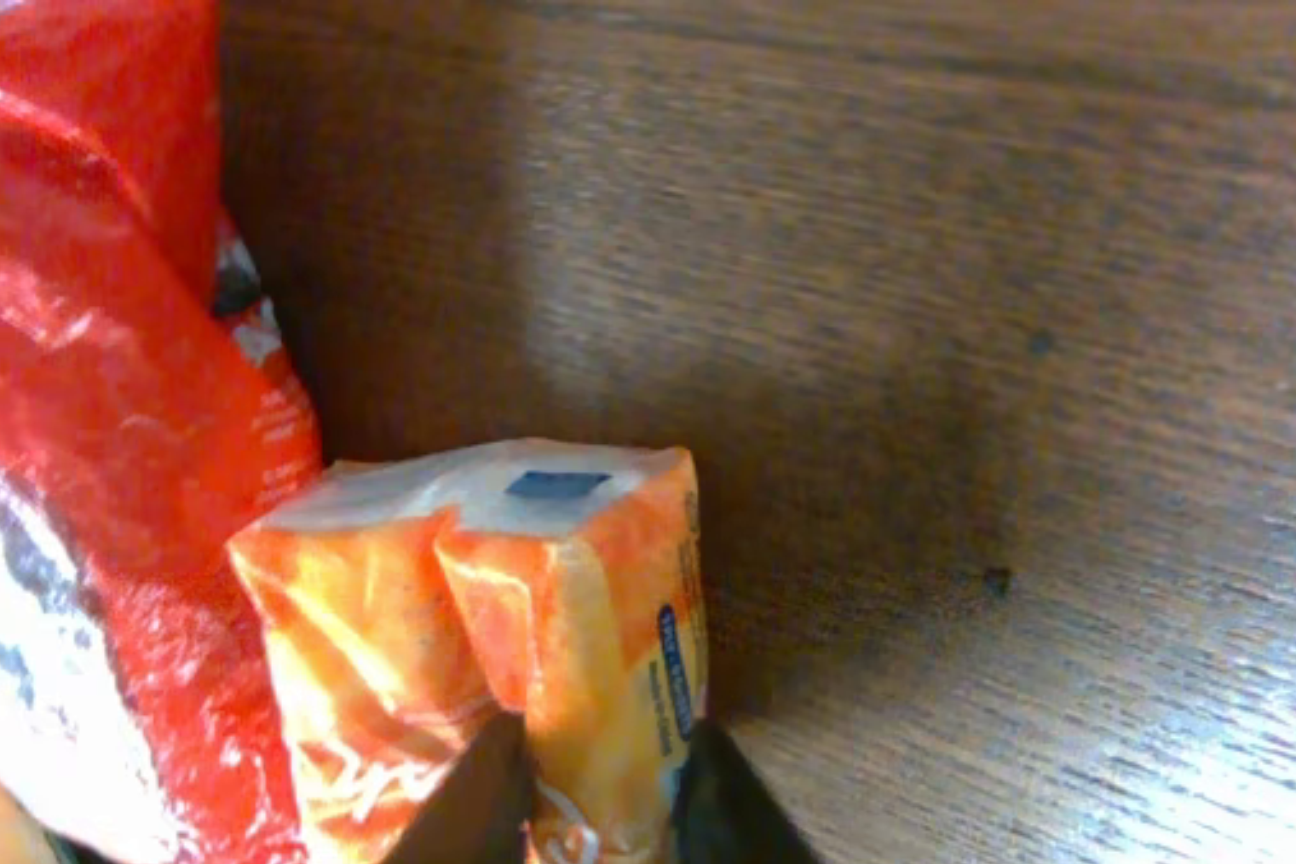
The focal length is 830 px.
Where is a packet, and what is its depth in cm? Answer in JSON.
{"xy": [469, 576], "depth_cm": 8.0}
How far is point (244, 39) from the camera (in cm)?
10.5
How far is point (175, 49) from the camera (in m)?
0.093
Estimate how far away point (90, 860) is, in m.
0.187
